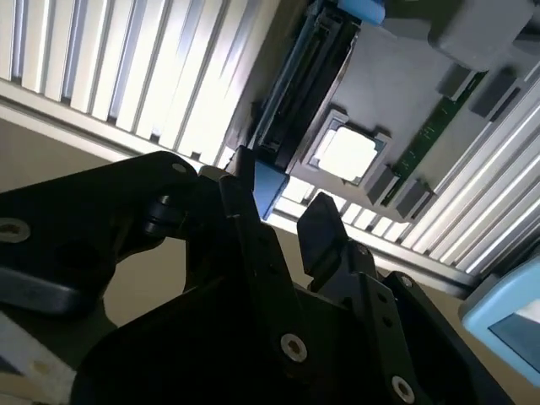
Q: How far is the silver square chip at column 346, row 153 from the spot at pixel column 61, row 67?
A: 25.4 cm.
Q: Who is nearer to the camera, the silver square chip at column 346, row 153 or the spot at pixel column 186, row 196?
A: The spot at pixel column 186, row 196.
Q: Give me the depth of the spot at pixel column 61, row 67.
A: 27.9 cm.
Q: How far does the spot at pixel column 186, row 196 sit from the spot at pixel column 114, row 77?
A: 23.1 cm.
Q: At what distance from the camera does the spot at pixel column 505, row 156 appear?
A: 31.0 cm.
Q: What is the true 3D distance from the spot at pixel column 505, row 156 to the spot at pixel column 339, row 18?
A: 27.1 cm.
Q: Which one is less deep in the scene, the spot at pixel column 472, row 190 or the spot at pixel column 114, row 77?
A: The spot at pixel column 114, row 77.
